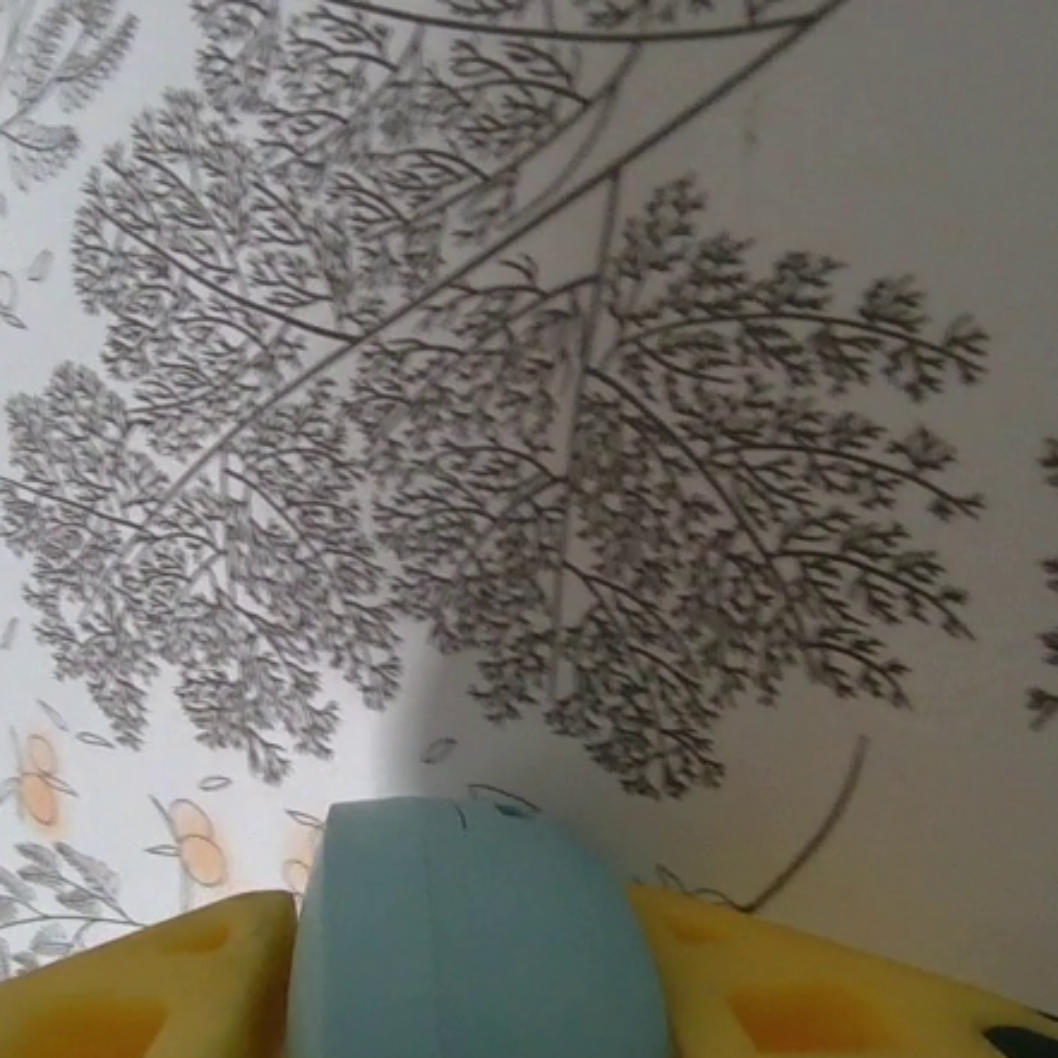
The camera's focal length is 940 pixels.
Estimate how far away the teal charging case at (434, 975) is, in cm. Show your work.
Physical size ≈ 2.8 cm
Endpoints: (293, 975), (658, 975)
Apparent size = 658 - 293 = 365 px
Depth = focal length * physical size / apparent size = 940 * 2.8 / 365 = 7.2 cm
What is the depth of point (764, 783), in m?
0.089
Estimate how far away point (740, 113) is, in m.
0.076
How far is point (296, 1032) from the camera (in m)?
0.070
